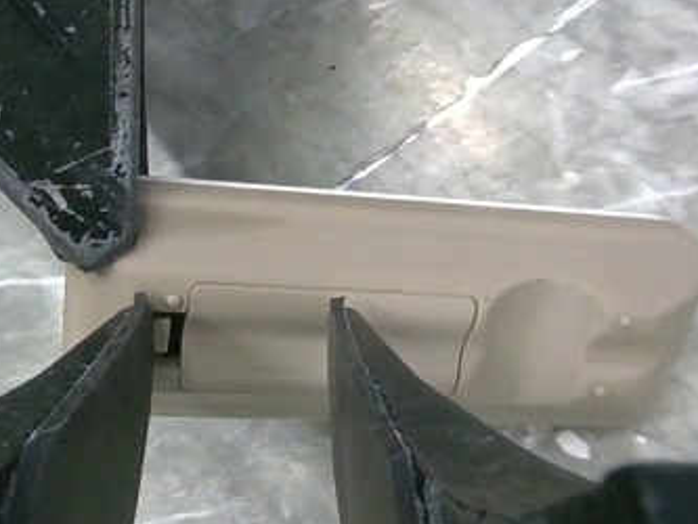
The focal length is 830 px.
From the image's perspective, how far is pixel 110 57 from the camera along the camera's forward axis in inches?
5.18

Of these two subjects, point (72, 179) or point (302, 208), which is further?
point (302, 208)

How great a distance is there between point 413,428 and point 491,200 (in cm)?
12.8

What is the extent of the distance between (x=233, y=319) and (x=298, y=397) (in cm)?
2.2

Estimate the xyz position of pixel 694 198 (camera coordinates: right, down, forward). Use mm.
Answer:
(83, -16, 208)

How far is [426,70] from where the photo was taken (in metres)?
0.216

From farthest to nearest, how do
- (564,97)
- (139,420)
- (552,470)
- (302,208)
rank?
1. (564,97)
2. (302,208)
3. (139,420)
4. (552,470)

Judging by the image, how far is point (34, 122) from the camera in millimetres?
131

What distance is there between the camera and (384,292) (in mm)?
160

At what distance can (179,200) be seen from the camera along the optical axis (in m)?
0.148

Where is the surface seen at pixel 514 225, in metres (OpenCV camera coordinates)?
(0.033, -0.007, 0.169)

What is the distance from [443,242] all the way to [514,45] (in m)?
0.076

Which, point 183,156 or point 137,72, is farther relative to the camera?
point 183,156

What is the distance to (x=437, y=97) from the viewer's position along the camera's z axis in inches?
8.48

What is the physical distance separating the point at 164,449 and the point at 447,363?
88 millimetres

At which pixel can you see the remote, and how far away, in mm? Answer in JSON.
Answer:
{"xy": [420, 239], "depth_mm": 162}

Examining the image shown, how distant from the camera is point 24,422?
0.090 m

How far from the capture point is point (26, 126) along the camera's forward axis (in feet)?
0.428
